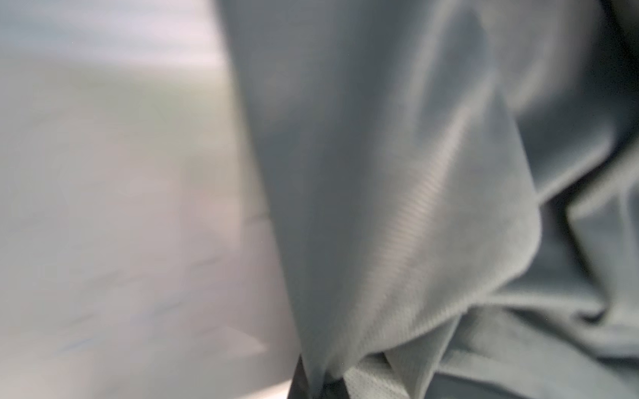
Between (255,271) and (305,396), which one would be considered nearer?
(305,396)

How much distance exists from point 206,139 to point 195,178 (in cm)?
1.2

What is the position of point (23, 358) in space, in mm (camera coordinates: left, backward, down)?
(87, -71, 43)

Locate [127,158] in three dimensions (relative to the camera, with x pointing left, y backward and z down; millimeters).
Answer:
(56, -74, -11)

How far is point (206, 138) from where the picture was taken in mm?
79

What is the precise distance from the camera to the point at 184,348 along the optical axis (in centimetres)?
8.5

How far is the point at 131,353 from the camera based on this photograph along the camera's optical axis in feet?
0.262

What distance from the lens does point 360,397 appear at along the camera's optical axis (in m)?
0.111

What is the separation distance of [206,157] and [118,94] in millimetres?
27

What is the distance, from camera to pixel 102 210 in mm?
74

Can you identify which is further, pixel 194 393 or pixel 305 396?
pixel 194 393

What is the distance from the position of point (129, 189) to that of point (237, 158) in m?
0.032

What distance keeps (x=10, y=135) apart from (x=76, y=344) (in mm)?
58

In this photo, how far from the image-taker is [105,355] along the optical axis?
0.255 feet

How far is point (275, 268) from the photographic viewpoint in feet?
0.298

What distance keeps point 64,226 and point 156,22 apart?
6.0 cm

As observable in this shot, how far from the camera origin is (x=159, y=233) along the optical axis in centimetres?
7.9

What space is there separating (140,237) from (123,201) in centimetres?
1.1

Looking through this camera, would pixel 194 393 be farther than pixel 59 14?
Yes

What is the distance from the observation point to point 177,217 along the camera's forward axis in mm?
80

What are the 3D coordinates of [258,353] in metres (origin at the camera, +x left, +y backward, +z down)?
(0.023, -0.092, 0.053)
